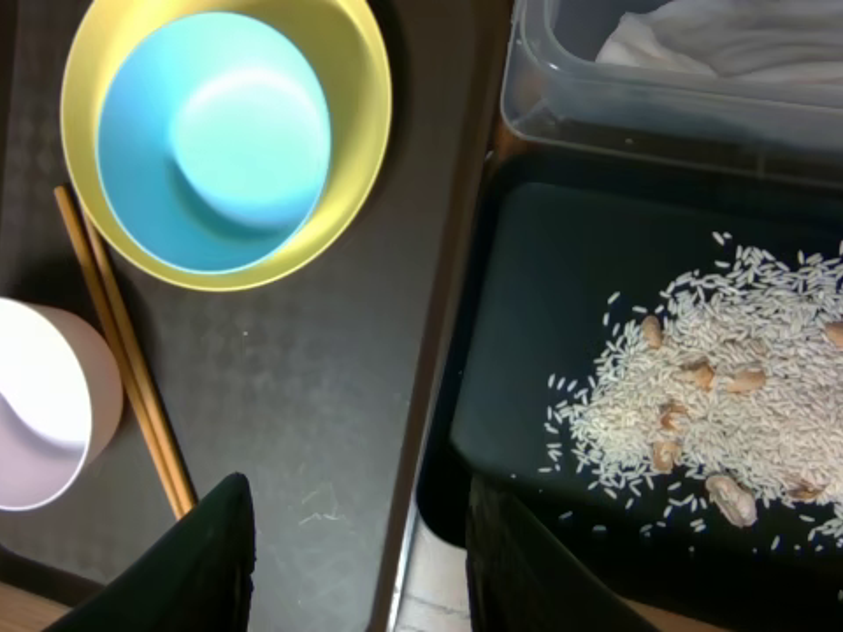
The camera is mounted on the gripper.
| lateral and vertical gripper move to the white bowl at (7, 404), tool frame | 9 inches to the left and 5 inches down |
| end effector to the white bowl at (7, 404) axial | 9 inches |
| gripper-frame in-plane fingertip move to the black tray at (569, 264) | 4 inches to the right and 1 inch down |
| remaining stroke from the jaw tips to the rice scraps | 6 inches |
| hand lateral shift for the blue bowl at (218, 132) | 3 inches to the left |
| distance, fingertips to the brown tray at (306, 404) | 9 inches |
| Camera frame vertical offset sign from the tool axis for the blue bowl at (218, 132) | up |
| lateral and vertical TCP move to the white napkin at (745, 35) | 6 inches to the right and 3 inches up |
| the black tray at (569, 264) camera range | 11 inches |
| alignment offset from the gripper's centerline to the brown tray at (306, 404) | 1 inch to the left and 4 inches down |
